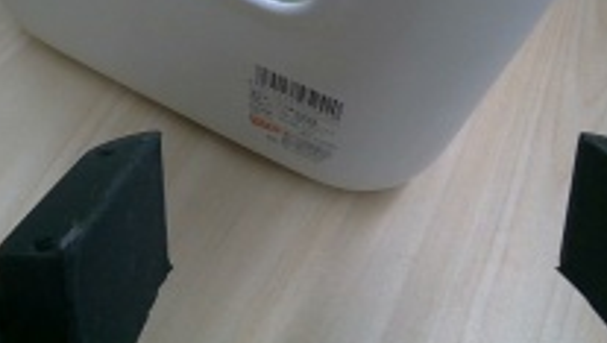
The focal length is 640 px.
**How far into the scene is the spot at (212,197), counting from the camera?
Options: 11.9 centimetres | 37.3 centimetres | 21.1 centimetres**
21.1 centimetres

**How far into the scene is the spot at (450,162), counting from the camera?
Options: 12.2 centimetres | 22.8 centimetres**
22.8 centimetres

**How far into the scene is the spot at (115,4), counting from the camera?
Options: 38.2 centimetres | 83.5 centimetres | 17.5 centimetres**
17.5 centimetres

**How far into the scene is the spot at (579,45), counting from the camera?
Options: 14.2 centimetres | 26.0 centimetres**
26.0 centimetres

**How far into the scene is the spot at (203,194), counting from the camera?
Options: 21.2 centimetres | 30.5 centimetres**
21.2 centimetres

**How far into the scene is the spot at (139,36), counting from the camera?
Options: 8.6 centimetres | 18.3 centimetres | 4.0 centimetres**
18.3 centimetres

